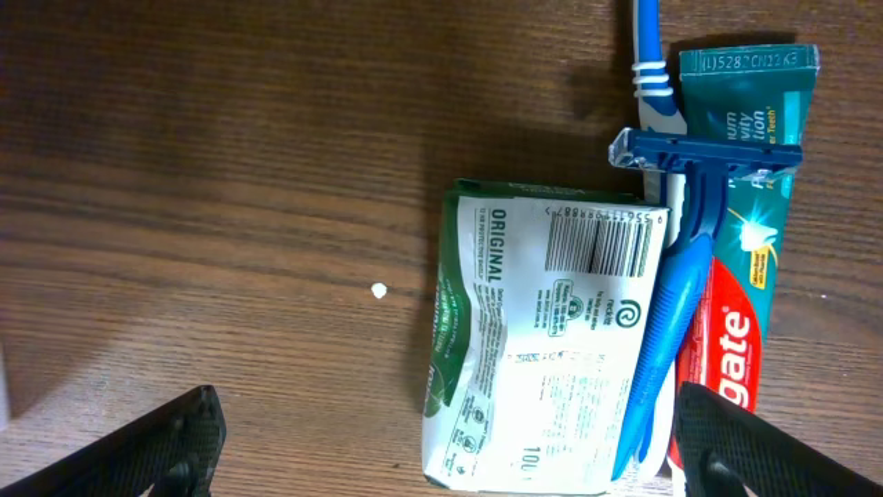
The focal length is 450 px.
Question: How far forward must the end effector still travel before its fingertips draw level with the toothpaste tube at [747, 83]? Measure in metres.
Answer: 0.055m

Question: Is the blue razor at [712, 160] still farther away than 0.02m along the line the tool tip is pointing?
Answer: yes

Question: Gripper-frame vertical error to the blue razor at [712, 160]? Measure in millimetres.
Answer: 45mm up

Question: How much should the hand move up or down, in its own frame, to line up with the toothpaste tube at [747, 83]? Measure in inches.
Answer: 2.4in up

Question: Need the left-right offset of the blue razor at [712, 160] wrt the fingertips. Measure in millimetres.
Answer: 67mm to the right

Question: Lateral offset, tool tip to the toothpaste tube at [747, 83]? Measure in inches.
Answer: 3.2in to the right

